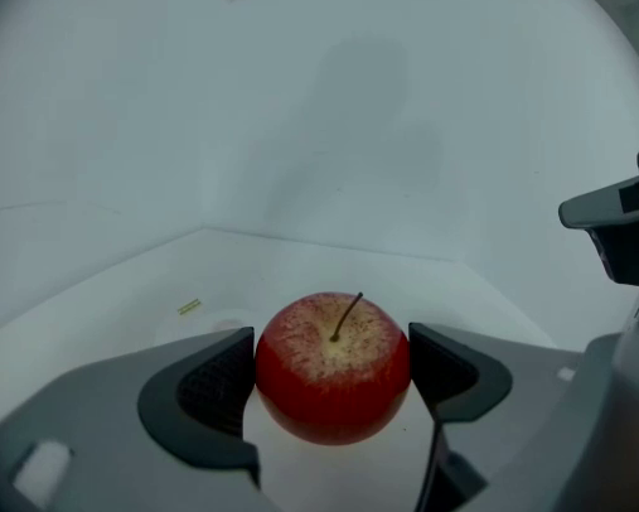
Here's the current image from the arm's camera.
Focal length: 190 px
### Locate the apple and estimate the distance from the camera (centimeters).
(334, 366), 7 cm

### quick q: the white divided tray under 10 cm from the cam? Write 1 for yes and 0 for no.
I don't see a white divided tray.

